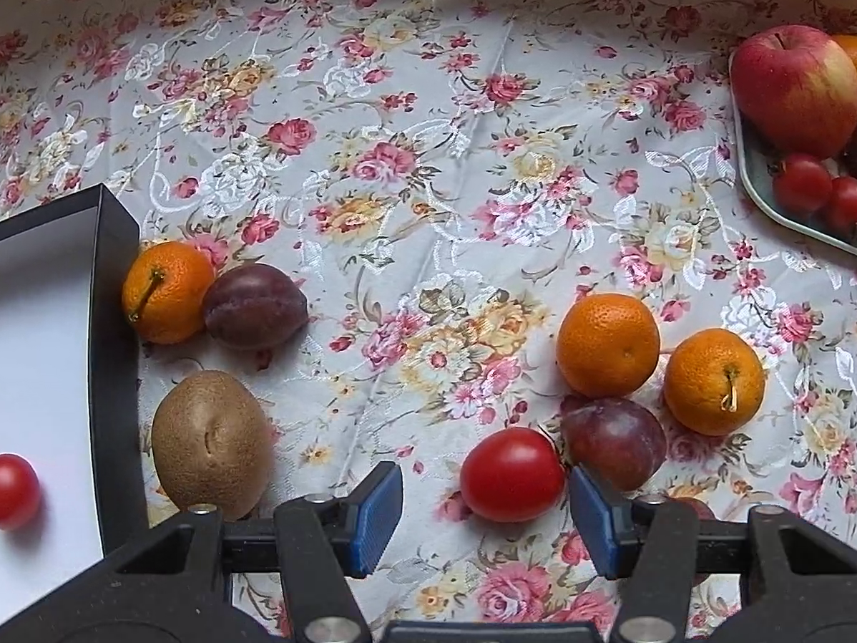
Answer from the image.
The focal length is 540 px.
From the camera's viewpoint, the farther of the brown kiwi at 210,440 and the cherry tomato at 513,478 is the cherry tomato.
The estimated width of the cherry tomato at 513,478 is 3.5cm.
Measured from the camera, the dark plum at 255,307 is 18.0cm away.
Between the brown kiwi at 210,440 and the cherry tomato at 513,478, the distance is 9.9cm.
